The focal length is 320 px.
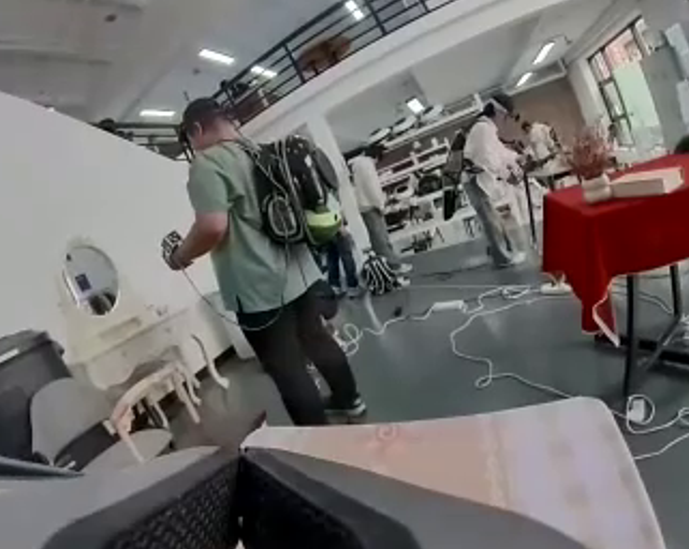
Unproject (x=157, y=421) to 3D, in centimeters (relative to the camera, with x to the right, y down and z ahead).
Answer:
(-127.0, 106.8, 189.2)

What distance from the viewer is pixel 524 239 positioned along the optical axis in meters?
3.505

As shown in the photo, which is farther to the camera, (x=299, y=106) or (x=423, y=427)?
(x=299, y=106)

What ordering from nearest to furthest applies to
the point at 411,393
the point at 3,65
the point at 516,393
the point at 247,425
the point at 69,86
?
1. the point at 247,425
2. the point at 516,393
3. the point at 411,393
4. the point at 3,65
5. the point at 69,86

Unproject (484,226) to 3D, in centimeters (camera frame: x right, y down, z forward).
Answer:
(125.6, -42.5, 295.1)

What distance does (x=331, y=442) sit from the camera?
52.5 cm

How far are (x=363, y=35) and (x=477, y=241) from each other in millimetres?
3180

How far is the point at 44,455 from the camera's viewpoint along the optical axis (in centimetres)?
74.2

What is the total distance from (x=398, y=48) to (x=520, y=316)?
11.971 ft

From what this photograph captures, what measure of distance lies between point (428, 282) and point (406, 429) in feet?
9.754

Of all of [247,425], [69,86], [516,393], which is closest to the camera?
[247,425]

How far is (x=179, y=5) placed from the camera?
4.477m

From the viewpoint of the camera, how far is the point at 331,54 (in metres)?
4.545

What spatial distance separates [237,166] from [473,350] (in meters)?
1.589

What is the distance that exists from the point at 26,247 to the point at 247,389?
1952 millimetres

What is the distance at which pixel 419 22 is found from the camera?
11.986 ft

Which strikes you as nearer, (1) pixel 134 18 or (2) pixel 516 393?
(2) pixel 516 393

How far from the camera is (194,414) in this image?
115.8cm

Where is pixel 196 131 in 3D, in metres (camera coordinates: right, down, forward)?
(-0.590, -0.616, 1.197)

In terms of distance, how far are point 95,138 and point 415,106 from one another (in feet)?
16.687

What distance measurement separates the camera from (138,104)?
18.564ft

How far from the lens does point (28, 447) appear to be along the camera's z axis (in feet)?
2.646

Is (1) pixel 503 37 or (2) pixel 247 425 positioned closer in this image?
(2) pixel 247 425
